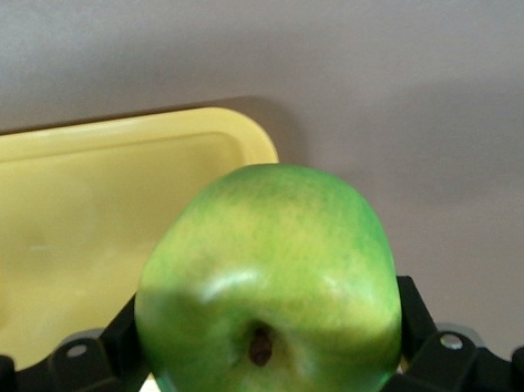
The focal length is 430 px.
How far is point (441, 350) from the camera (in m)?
0.104
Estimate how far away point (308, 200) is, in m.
0.117
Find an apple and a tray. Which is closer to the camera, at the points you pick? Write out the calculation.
Apple: at (266, 298), depth ≈ 10.5 cm
Tray: at (62, 209), depth ≈ 29.2 cm
Depths: 10.5 < 29.2
Closer to the camera: apple
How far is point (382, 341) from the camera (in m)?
0.110
